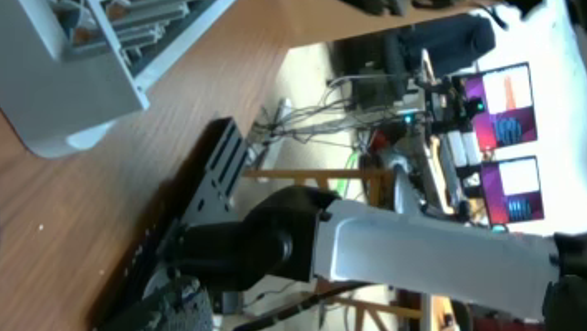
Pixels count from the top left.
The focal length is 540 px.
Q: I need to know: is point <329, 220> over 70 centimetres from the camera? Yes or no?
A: No
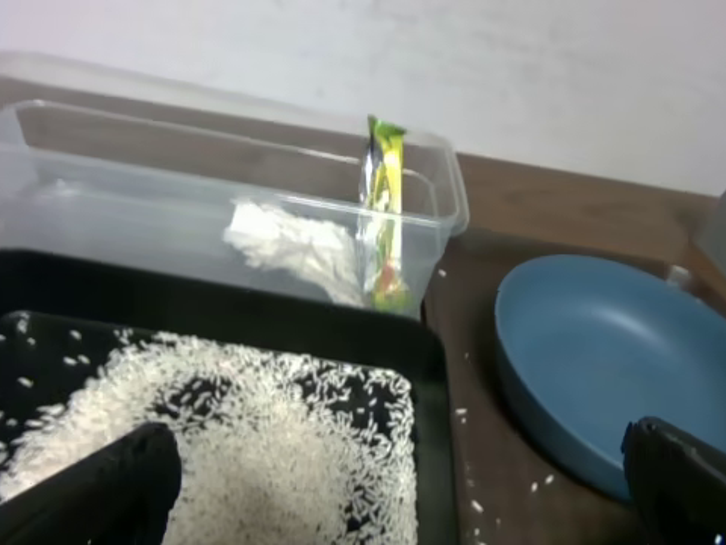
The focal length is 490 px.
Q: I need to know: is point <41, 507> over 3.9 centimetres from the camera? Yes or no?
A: Yes
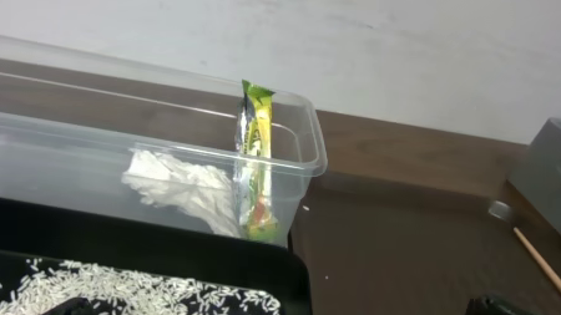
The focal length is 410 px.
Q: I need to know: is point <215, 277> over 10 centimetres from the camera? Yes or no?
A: Yes
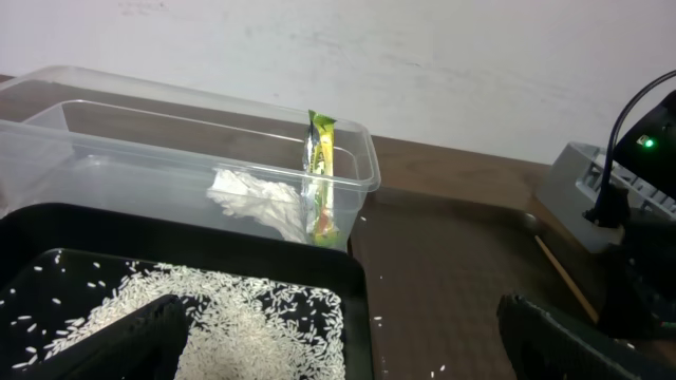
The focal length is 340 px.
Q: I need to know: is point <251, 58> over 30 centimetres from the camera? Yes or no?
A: Yes
